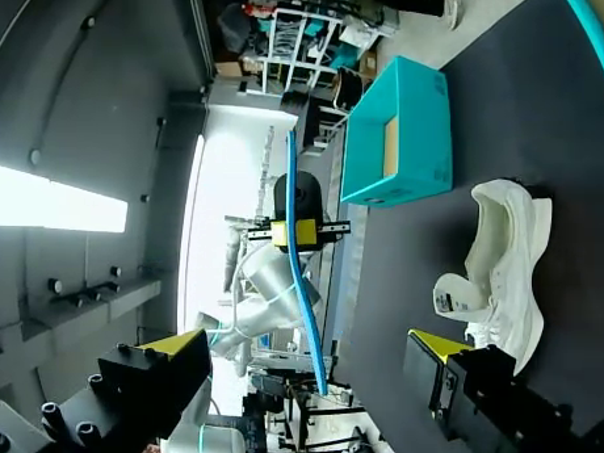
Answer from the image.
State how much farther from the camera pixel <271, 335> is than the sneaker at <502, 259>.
About 4.30 metres.
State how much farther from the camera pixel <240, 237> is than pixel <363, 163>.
About 0.93 metres.
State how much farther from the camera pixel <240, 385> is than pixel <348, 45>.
About 1.49 metres.
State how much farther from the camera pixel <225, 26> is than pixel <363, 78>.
About 0.95 metres.
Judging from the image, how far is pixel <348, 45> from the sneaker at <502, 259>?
About 4.02 metres.
